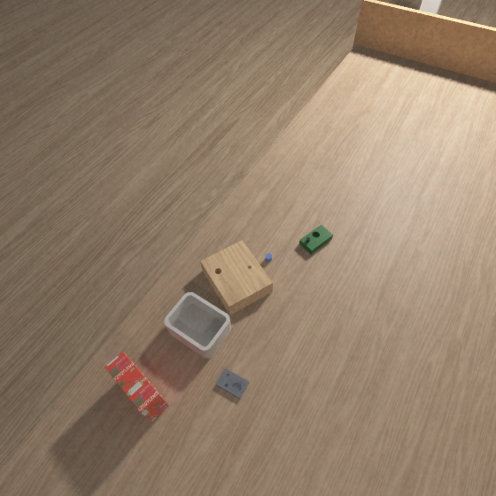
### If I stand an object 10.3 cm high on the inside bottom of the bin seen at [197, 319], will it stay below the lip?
Nope.

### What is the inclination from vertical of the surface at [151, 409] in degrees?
Roughly 1 degree.

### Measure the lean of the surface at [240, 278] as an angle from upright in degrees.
Roughly 90 degrees.

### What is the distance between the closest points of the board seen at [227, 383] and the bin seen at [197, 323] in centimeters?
Roughly 4.1 cm.

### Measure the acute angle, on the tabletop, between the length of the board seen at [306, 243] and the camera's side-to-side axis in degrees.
Roughly 39 degrees.

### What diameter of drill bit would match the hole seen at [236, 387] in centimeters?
Roughly 2.0 cm.

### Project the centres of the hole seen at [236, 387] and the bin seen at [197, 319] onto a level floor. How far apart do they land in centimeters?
Roughly 16.0 cm.

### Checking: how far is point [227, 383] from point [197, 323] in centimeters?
Roughly 15.6 cm.

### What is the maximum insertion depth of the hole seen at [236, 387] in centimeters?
Roughly 0.5 cm.

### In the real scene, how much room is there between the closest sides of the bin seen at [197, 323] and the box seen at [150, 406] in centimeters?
Roughly 9.9 cm.

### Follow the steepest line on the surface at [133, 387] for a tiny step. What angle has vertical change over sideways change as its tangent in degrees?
Roughly 0 degrees.

